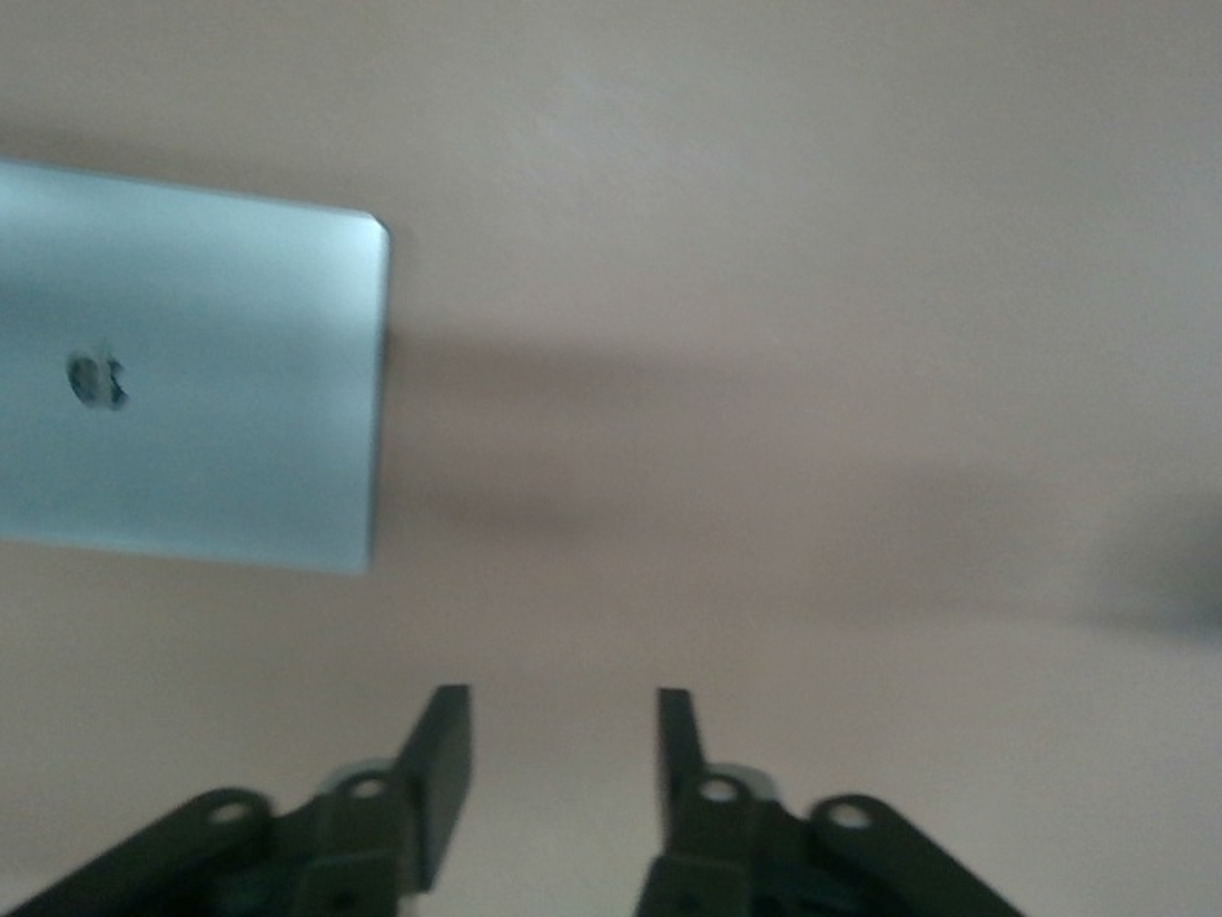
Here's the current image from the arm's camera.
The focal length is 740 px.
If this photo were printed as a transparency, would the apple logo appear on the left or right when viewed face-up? Left.
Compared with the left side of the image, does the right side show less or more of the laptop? Less.
